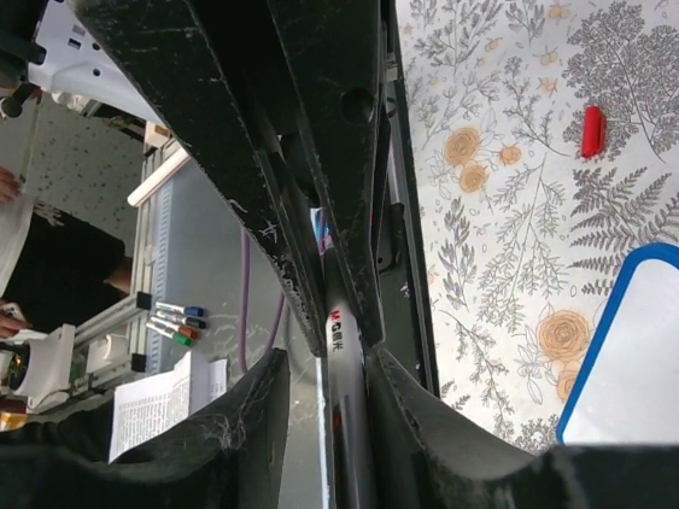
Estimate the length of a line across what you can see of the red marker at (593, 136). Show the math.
Physical span ≈ 4.2 cm
Endpoints: (593, 106), (593, 156)
Span in the image = 156 − 106 = 50 px
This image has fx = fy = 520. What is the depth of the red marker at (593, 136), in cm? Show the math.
Distance from the camera = focal length × physical span ÷ span in the image = 520 × 4.2 ÷ 50 = 43.7 cm
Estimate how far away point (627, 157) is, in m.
0.40
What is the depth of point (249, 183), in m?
0.13
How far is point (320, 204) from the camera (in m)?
0.14
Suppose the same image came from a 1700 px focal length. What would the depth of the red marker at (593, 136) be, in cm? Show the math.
Distance from the camera = focal length × physical span ÷ span in the image = 1700 × 4.2 ÷ 50 = 142.8 cm
